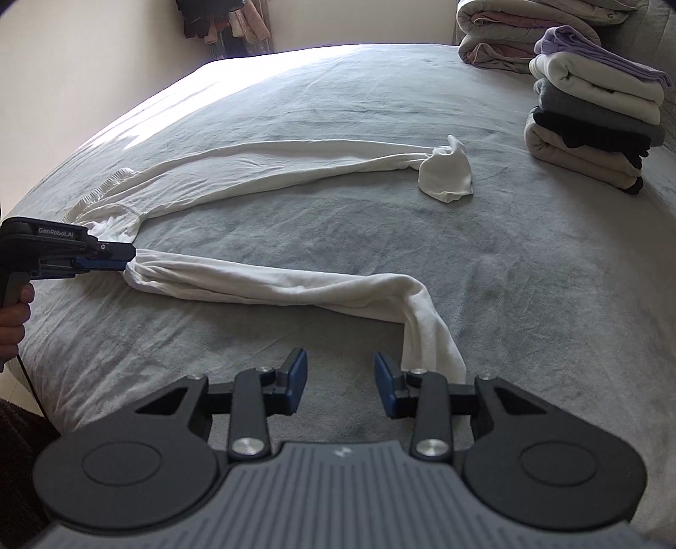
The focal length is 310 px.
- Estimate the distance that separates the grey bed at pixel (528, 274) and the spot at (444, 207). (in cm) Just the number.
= 10.8
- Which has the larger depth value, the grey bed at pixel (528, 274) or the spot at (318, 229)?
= spot at (318, 229)
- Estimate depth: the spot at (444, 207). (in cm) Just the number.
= 29.5
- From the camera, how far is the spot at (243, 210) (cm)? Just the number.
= 34.1
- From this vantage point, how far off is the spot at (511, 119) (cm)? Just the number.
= 44.7
